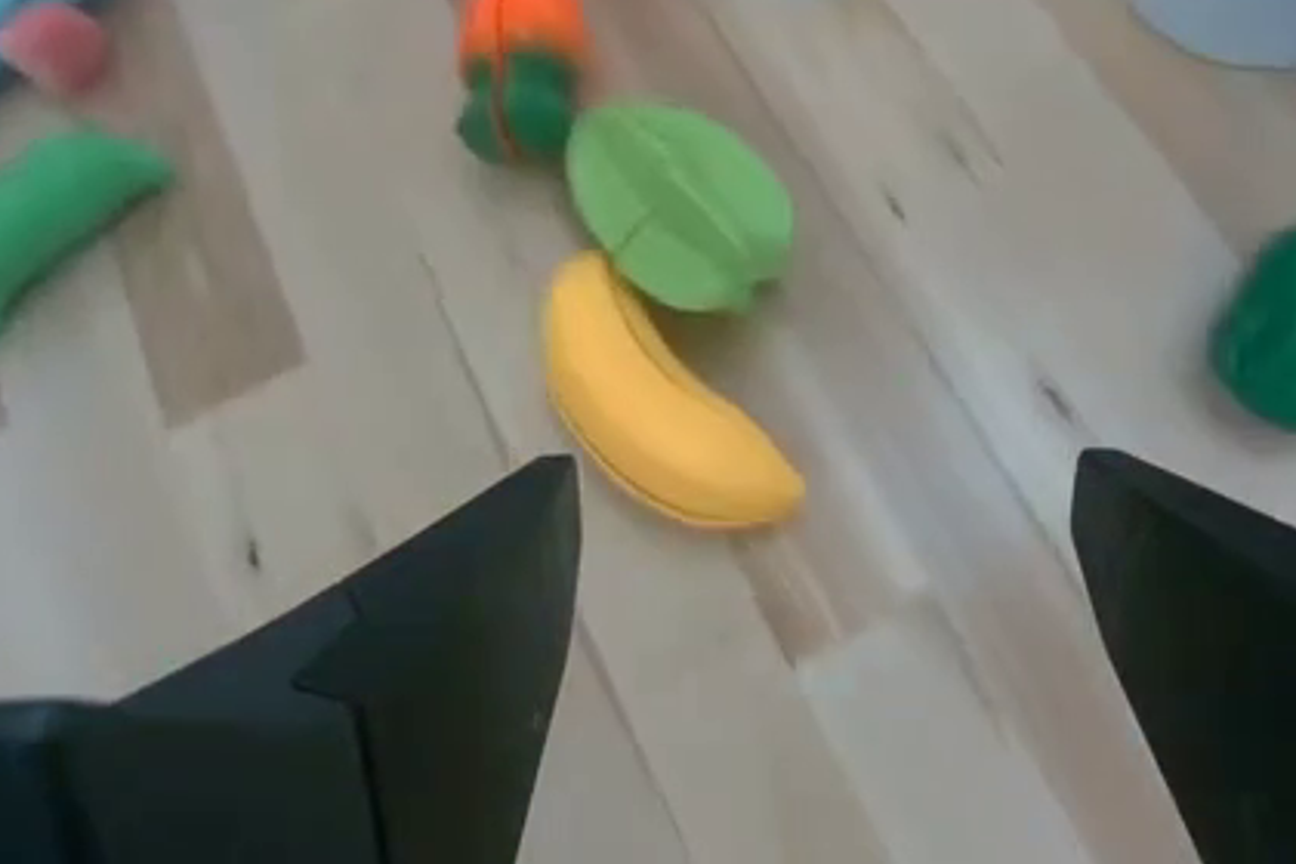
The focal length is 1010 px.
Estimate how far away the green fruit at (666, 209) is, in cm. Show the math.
Actual size ~ 5.0 cm
Edge pixels: (616, 265), (733, 137)
Size in the image = sqrt((733 - 616)**2 + (265 - 137)**2) = 173 px
Distance from the camera = focal length * actual size / size in the image = 1010 * 5.0 / 173 = 29.2 cm
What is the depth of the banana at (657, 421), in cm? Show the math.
Actual size ~ 8.1 cm
Edge pixels: (549, 303), (751, 524)
Size in the image = sqrt((751 - 549)**2 + (524 - 303)**2) = 299 px
Distance from the camera = focal length * actual size / size in the image = 1010 * 8.1 / 299 = 27.4 cm
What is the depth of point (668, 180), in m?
0.281
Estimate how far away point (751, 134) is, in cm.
32.6
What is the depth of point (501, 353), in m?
0.302
